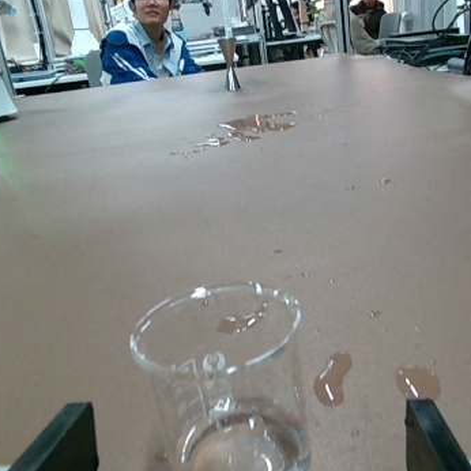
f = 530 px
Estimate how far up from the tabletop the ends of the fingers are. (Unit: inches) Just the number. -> 1.2
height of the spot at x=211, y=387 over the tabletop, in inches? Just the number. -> 0.7
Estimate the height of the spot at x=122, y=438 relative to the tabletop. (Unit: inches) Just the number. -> 0.0
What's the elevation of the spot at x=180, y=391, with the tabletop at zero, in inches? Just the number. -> 0.6
